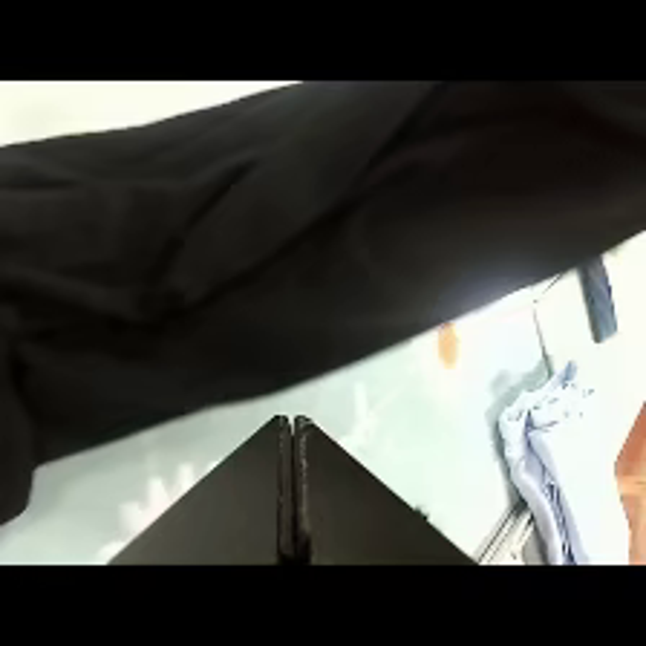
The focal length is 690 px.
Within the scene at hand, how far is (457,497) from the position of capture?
0.594 m

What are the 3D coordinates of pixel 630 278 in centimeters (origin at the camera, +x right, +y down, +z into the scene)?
(46.1, -7.9, 97.0)

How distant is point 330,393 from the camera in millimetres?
480

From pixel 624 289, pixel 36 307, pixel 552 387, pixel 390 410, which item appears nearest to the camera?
pixel 36 307

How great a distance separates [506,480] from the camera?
663 mm

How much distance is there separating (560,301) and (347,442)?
1.417 ft

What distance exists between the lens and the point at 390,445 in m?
0.531

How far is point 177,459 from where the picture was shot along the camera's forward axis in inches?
14.90

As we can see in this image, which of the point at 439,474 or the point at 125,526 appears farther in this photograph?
the point at 439,474

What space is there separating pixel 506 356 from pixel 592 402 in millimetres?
196

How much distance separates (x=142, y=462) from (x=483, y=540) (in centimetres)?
37.1

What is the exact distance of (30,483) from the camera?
312 millimetres

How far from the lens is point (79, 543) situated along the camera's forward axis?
13.05 inches

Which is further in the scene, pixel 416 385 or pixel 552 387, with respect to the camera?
pixel 552 387

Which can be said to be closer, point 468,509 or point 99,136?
point 99,136

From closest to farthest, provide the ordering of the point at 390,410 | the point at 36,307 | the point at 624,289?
the point at 36,307, the point at 390,410, the point at 624,289

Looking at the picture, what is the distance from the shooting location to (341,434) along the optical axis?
1.598ft

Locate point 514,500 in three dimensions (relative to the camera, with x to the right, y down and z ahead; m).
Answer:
(0.207, 0.161, 0.670)

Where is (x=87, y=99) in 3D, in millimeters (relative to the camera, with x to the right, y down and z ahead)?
(-109, -121, 356)

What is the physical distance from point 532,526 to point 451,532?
5.70 inches

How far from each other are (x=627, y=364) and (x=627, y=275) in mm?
127

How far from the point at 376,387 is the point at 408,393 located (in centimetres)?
4.4

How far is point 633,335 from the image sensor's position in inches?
37.89
